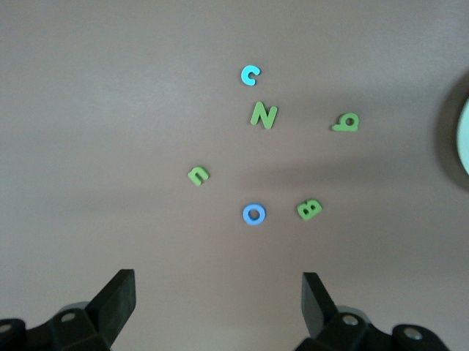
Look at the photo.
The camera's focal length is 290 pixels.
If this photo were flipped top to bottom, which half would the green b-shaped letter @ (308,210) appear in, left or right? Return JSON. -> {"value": "right"}
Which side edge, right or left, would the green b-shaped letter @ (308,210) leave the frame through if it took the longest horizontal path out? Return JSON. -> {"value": "left"}
